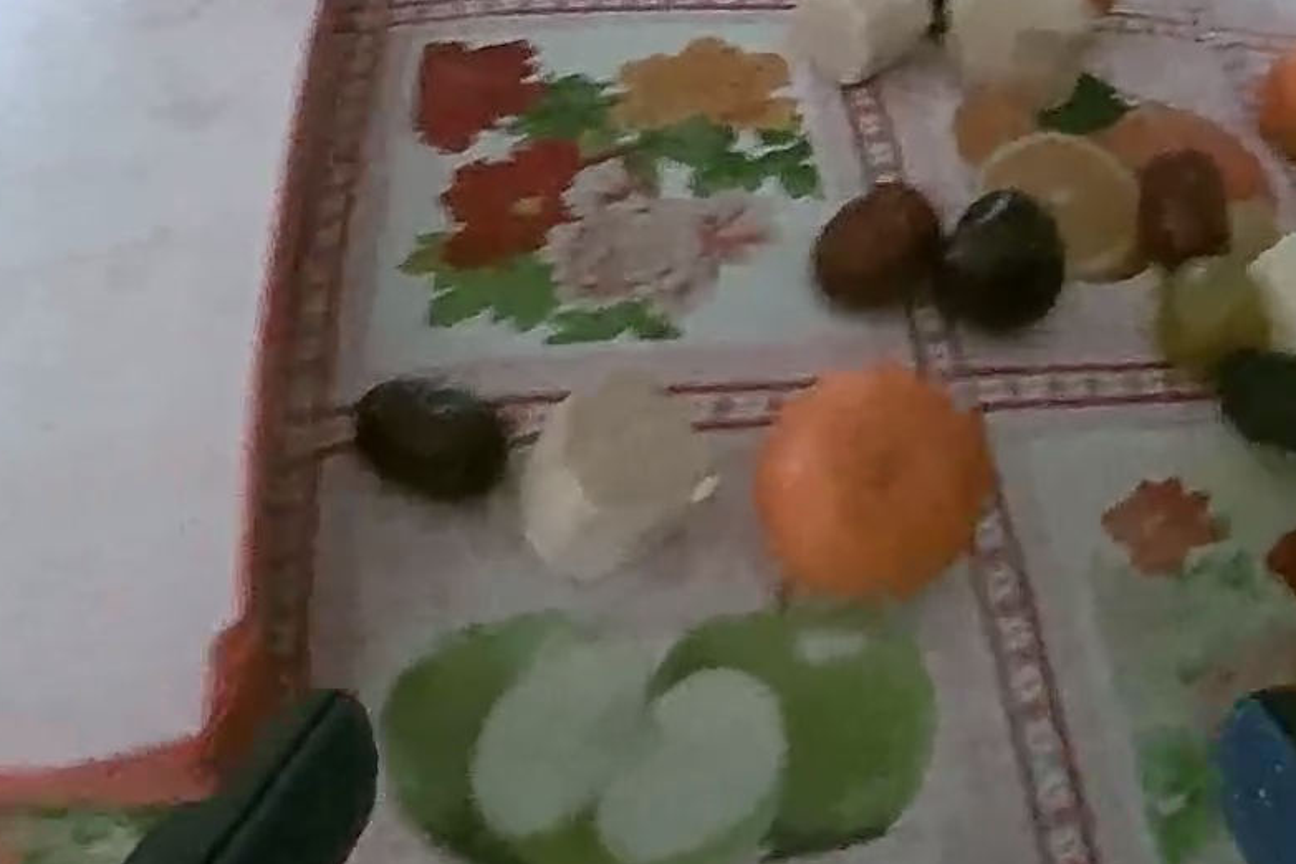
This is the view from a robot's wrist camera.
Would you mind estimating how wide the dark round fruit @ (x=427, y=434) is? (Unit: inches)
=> approx. 0.7 inches
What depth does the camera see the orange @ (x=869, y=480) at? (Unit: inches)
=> approx. 5.8 inches
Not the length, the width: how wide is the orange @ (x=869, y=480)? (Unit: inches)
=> approx. 1.4 inches
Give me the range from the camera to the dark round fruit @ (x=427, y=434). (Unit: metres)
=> approx. 0.158 metres
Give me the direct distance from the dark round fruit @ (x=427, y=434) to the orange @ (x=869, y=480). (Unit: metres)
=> approx. 0.072 metres
